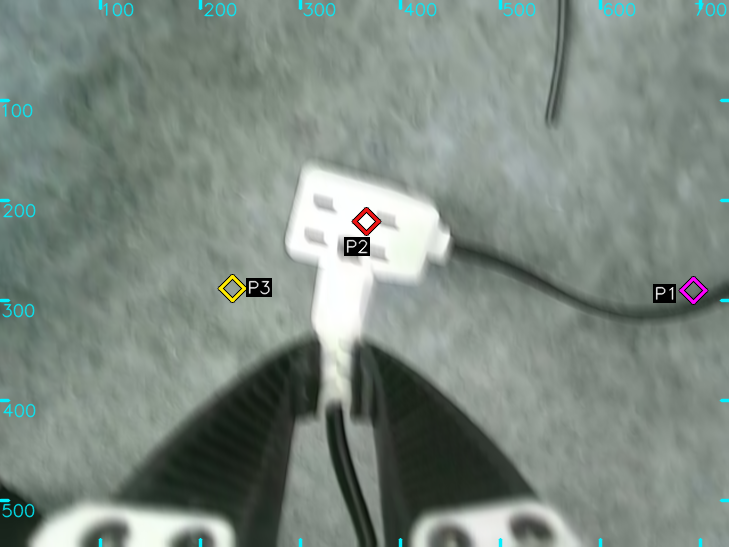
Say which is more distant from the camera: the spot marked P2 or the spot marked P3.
The spot marked P3
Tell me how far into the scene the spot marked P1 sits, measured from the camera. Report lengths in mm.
207 mm
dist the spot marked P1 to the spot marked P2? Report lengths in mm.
137 mm
